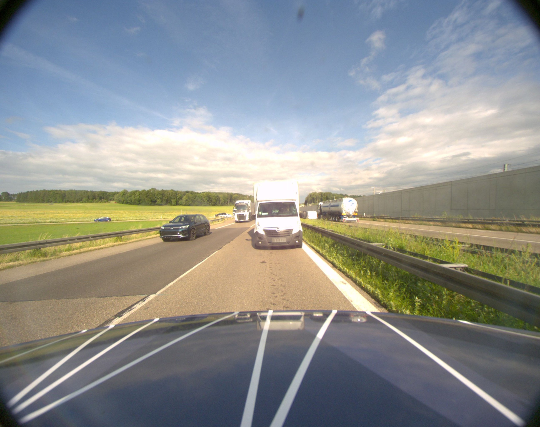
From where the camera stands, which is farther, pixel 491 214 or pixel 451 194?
pixel 451 194

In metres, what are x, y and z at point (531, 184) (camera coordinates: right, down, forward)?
(25.04, -3.02, 18.21)

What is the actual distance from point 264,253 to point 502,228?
20675mm

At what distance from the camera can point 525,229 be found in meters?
14.0

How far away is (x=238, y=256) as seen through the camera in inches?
290

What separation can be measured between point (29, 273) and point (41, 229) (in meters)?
53.4

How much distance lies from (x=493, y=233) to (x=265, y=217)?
18430 mm

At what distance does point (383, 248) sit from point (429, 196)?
1332 inches

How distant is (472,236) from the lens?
41.6 ft

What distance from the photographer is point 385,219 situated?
3183 cm

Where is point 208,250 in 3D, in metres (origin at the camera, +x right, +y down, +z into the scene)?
(-2.93, 1.61, 8.85)

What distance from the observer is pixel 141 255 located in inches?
322

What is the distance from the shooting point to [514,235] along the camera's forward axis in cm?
1338

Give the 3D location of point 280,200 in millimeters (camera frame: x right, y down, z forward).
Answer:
(474, -713, 9043)

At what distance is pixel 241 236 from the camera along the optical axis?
1391cm

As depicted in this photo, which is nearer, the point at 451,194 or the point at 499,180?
the point at 499,180

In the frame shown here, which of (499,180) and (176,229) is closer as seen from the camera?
(176,229)

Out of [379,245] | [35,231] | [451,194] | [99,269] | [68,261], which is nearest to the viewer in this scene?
[379,245]

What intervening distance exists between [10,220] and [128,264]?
326 ft

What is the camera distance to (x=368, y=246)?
18.0 ft

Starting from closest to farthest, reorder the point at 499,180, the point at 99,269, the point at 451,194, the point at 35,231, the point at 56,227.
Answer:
the point at 99,269 < the point at 499,180 < the point at 451,194 < the point at 35,231 < the point at 56,227

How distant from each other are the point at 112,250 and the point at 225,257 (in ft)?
23.0

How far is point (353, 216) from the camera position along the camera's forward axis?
1057 inches
